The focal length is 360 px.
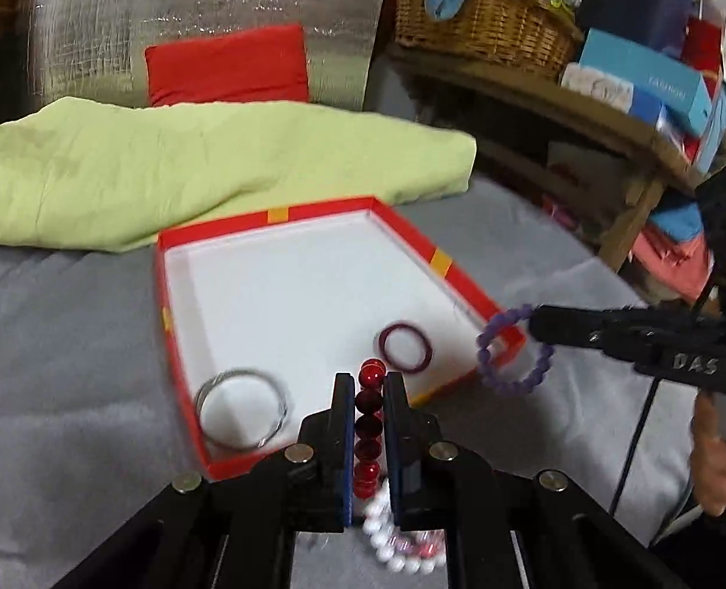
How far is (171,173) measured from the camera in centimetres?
35.9

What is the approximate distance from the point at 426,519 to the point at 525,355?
28.0cm

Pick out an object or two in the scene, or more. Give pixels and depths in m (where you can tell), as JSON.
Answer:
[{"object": "red cushion", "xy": [229, 65], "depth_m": 0.695}, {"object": "silver bangle", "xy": [241, 408]}, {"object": "maroon bangle", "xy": [406, 348]}, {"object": "wicker basket", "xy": [482, 17], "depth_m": 0.552}, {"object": "red bead bracelet", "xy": [368, 425]}, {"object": "purple bead bracelet", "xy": [512, 357]}]

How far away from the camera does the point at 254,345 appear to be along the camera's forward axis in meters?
0.271

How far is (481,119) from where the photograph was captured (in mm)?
973

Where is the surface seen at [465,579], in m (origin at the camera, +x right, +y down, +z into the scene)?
(0.018, 0.049, 0.046)

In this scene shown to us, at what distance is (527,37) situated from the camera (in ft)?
1.863

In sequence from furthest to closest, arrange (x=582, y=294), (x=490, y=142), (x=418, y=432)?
(x=490, y=142), (x=582, y=294), (x=418, y=432)

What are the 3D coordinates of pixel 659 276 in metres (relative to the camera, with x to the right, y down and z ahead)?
(0.953, -0.054, 0.864)

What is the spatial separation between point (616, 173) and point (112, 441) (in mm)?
1000

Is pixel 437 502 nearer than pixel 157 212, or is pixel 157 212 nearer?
pixel 437 502

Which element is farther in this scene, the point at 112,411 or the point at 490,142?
the point at 490,142

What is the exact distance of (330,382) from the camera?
0.839 ft

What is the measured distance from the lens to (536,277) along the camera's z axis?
427 millimetres

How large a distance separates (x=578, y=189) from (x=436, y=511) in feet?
2.862

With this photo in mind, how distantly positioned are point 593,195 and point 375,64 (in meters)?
0.735

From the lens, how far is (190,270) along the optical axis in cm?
32.8

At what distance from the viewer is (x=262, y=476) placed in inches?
2.84
